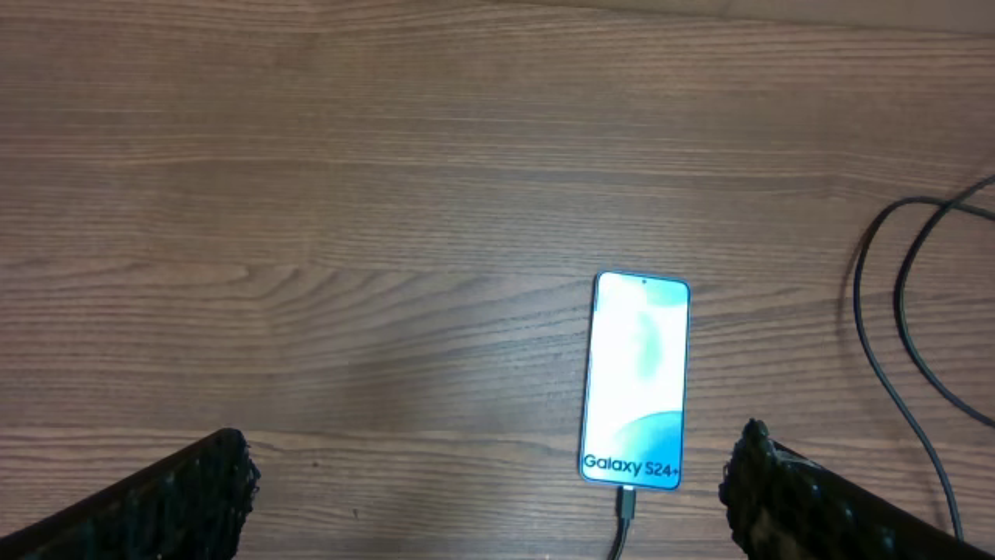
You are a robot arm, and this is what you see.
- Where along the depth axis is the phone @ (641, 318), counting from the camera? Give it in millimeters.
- 393 millimetres
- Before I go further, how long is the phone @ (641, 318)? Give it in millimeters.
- 158 millimetres
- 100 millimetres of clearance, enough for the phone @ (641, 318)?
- yep
